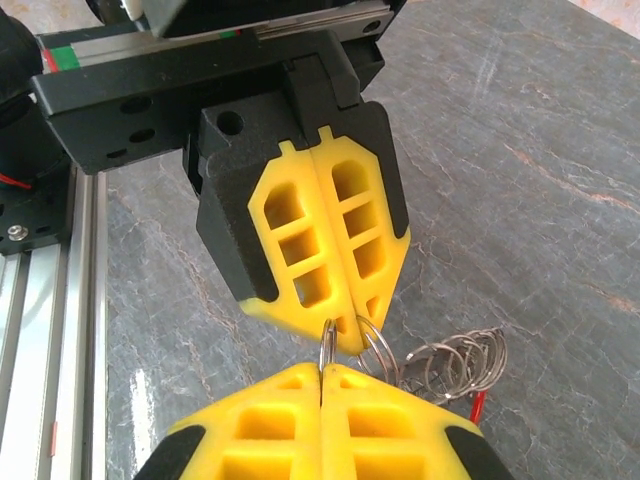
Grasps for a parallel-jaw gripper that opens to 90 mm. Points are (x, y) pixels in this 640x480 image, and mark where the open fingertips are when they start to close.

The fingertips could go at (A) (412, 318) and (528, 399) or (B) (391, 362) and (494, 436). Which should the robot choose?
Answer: A

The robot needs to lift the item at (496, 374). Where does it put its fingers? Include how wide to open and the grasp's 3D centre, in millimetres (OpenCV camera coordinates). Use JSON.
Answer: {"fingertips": [[423, 324], [514, 389]], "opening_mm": 67, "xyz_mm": [95, 79, 257]}

